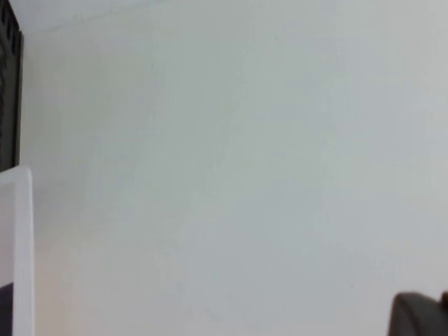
Q: i need the depth for the table near [269, 166]
Use cm.
A: 38.1cm
Q: closest to cam between pixel [169, 225] and pixel [103, 41]?
A: pixel [169, 225]
Q: Would you say pixel [425, 324] lies more than 4cm from where the camera is? Reply YES or NO.
A: YES
Q: I'd like the distance from the camera to pixel [177, 32]. Use cm.
A: 51.9cm
Q: the depth at pixel [191, 178]? Use cm.
A: 38.4cm
Q: From the camera's point of view, which is nearer: pixel [252, 107] or pixel [253, 240]?
A: pixel [253, 240]
Q: distance from the table near [269, 166] to pixel [252, 107]? Use cm.
A: 6.2cm
